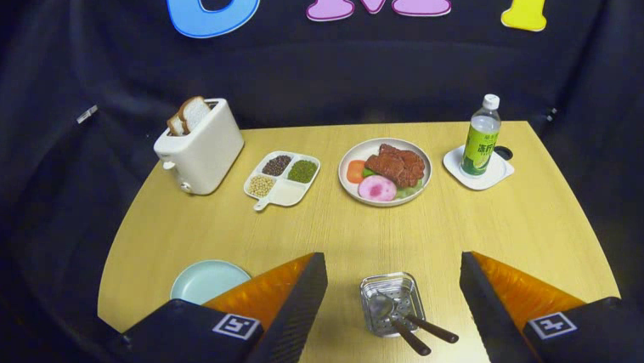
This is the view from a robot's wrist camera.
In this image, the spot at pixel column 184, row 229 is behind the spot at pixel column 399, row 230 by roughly 10.9 cm.
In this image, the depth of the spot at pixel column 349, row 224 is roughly 53.0 cm.
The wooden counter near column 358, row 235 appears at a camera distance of 50.8 cm.
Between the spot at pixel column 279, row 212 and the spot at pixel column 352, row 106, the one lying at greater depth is the spot at pixel column 352, row 106.
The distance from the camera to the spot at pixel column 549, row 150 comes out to 82.8 cm.
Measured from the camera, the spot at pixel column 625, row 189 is 46.7 cm away.
